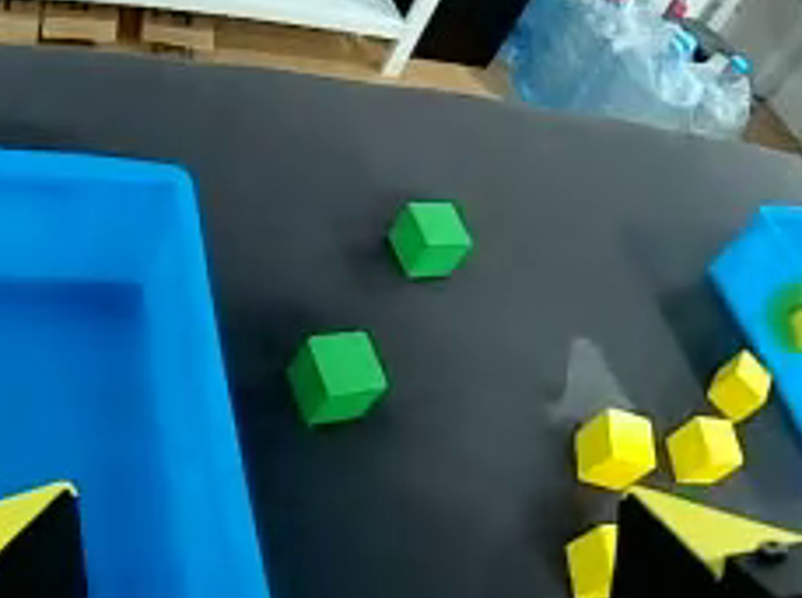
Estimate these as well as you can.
estimated 3D distance, the yellow cube at [618, 438] to the green cube at [337, 379] = 5.9 inches
the green cube at [337, 379] physical width = 1.6 inches
